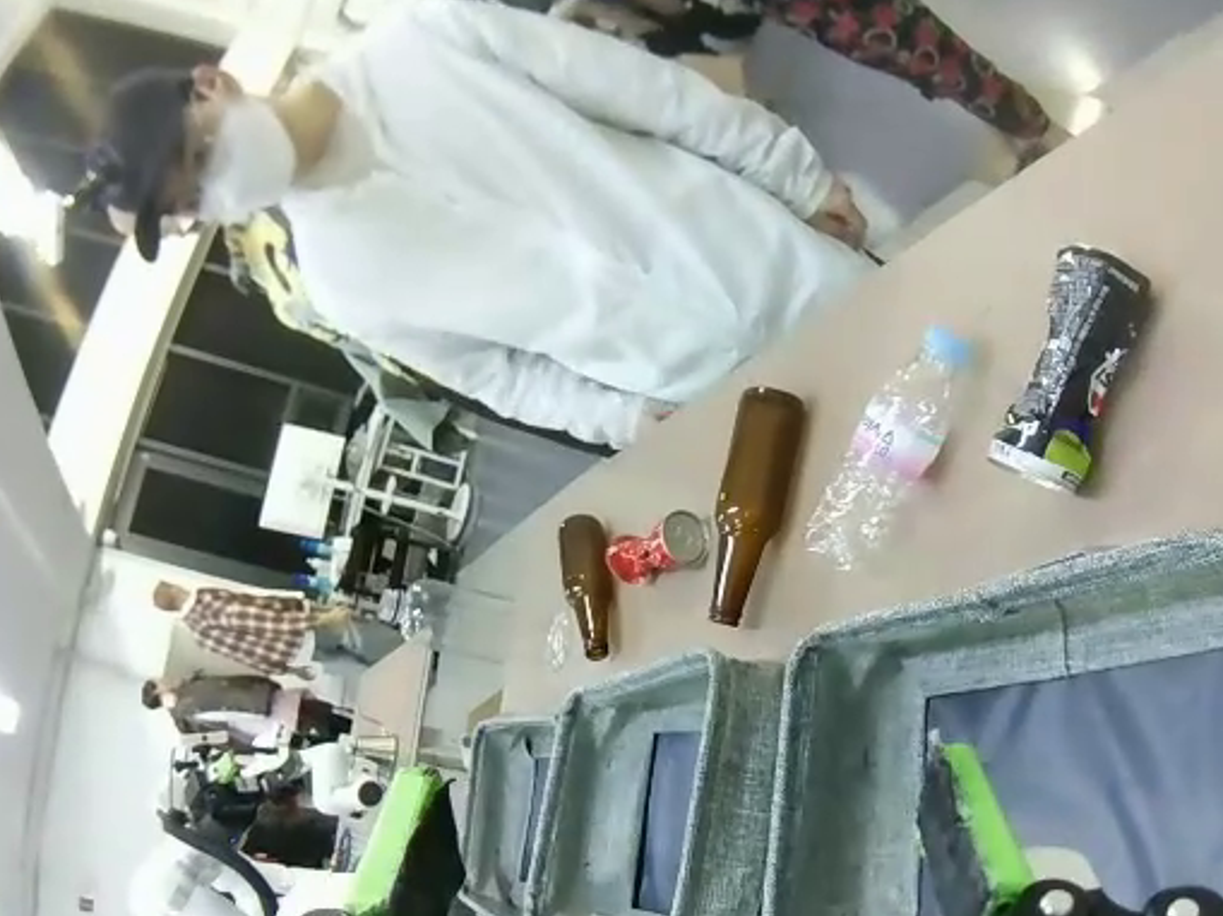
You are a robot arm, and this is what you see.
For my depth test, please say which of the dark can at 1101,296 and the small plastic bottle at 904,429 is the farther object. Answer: The small plastic bottle
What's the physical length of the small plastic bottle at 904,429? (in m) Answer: Approximately 0.170 meters
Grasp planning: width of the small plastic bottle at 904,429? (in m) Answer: Approximately 0.051 meters
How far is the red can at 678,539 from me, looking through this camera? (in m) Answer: Approximately 0.794 meters
